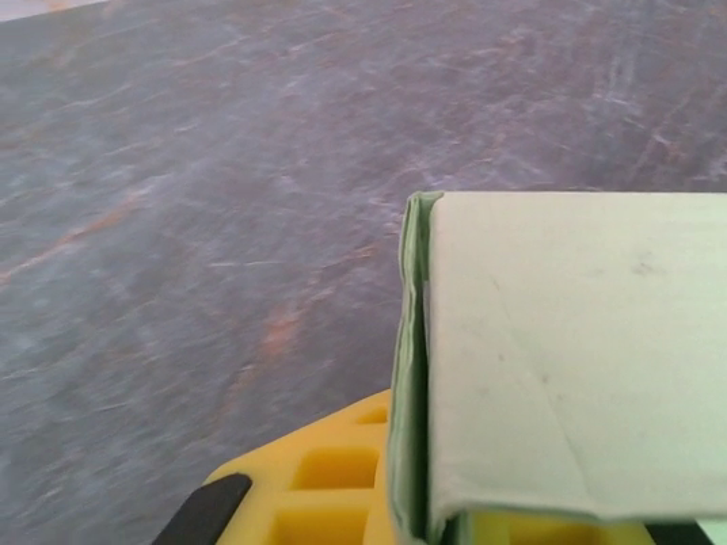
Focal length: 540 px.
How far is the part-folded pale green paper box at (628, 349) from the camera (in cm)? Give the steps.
True size ≈ 3.5 cm
Edges: (627, 519), (629, 194)
Apparent size = √((629 - 627)² + (519 - 194)²) = 325 px
Depth = focal length · true size / apparent size = 540 · 3.5 / 325 = 5.8 cm
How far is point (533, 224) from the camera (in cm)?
6.4
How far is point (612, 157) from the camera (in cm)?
24.7
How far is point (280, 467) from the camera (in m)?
0.066
